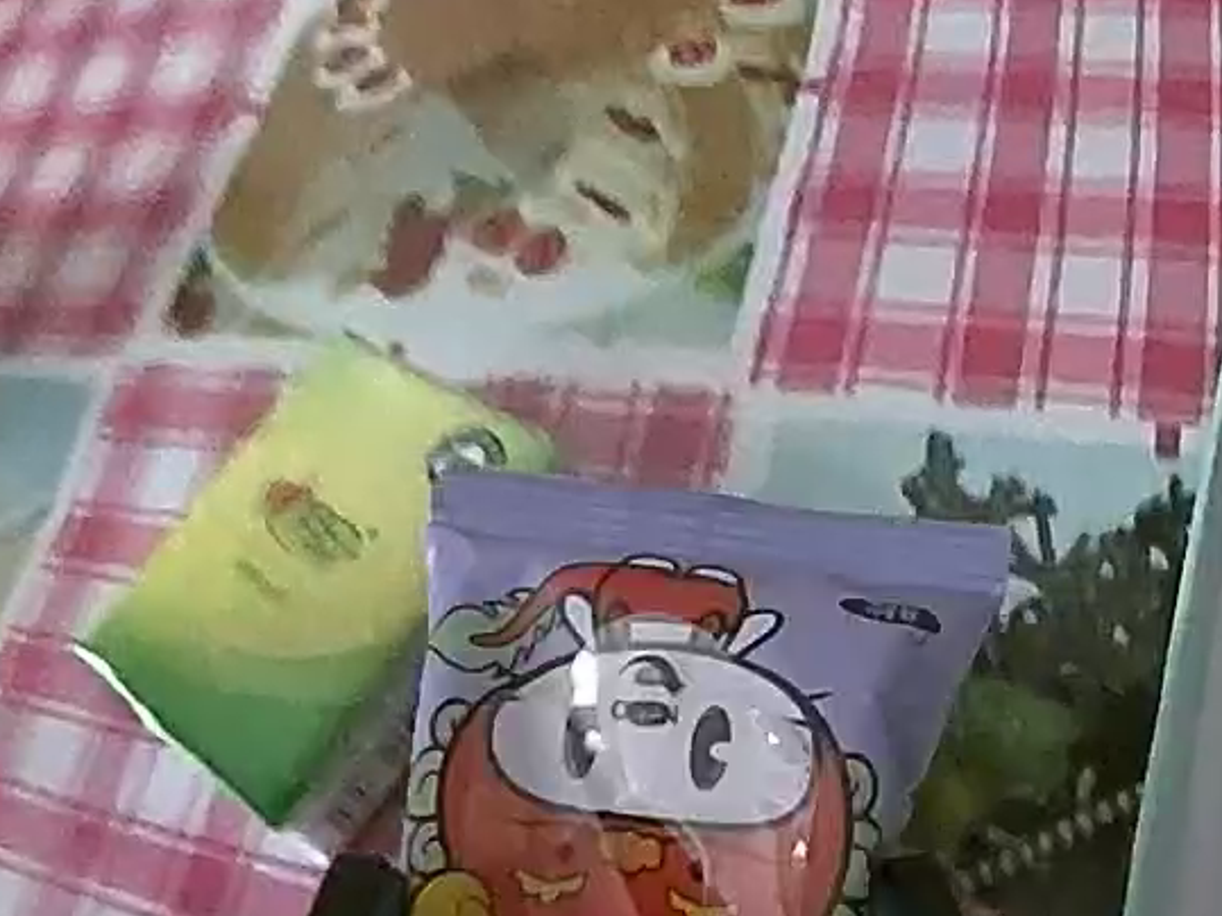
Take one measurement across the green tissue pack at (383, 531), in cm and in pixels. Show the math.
Real size ≈ 6.1 cm
Opposite edges: (197, 761), (486, 406)
Size in pixels = sqrt((486 - 197)^2 + (761 - 406)^2) = 458 px
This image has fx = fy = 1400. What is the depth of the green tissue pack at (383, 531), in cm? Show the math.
Depth = focal length * real size / size in pixels = 1400 * 6.1 / 458 = 18.6 cm
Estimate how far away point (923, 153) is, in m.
0.213
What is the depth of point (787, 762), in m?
0.118
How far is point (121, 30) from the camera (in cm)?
30.2
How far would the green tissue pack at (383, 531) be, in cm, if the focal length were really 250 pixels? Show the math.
Depth = focal length * real size / size in pixels = 250 * 6.1 / 458 = 3.3 cm
